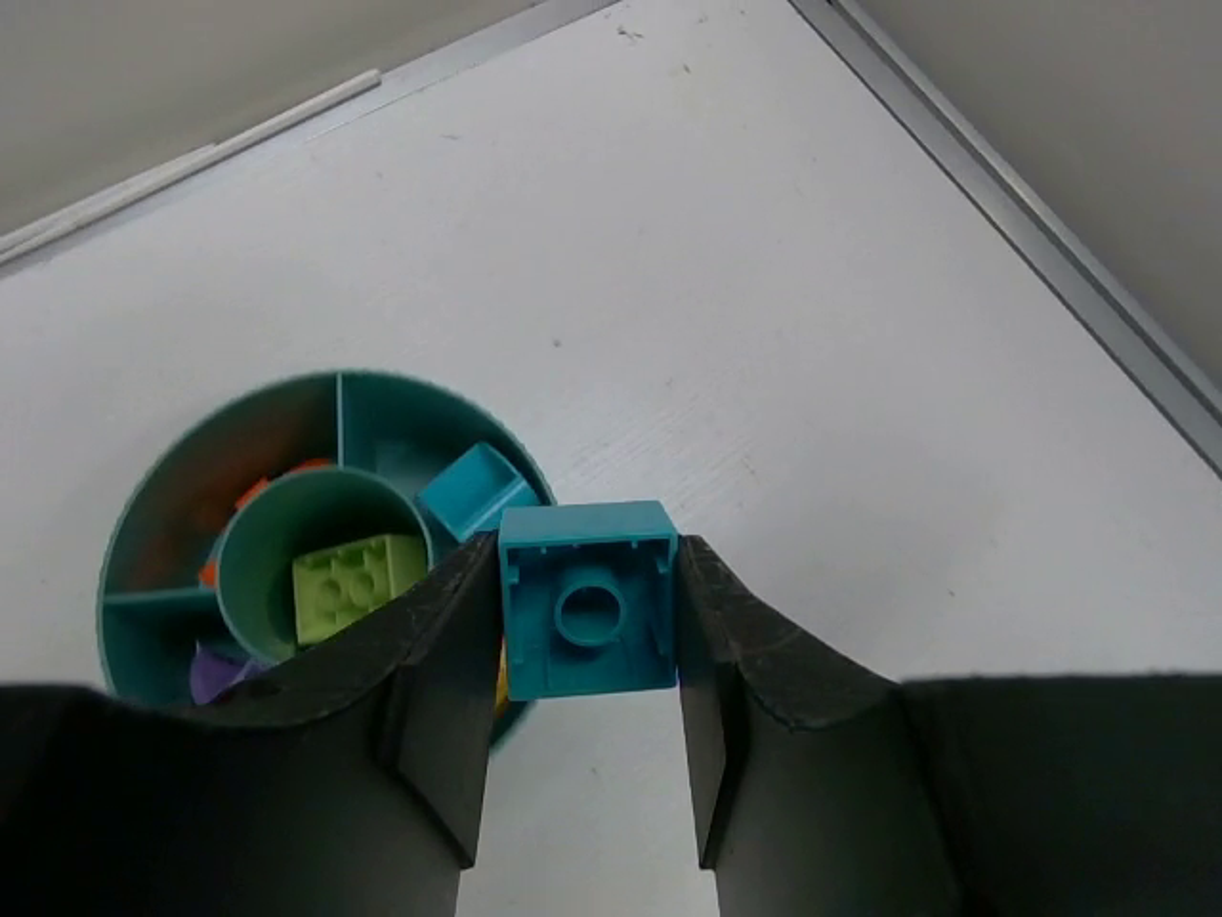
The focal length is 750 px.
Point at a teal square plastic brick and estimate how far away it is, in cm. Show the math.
Position in the image: (589, 608)
Edges: (586, 506), (595, 695)
Size in pixels = sqrt((595 - 586)^2 + (695 - 506)^2) = 189 px
Actual size: about 3.5 cm
Distance from the camera = focal length * actual size / size in pixels = 750 * 3.5 / 189 = 13.9 cm
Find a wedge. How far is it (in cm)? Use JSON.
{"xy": [401, 425], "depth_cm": 29.7}
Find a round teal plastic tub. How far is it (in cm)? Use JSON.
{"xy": [144, 597], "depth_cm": 23.6}
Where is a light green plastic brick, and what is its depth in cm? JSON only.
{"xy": [356, 583], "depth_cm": 26.1}
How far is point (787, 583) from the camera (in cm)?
36.0
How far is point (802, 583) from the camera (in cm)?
36.1
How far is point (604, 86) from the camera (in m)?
0.43
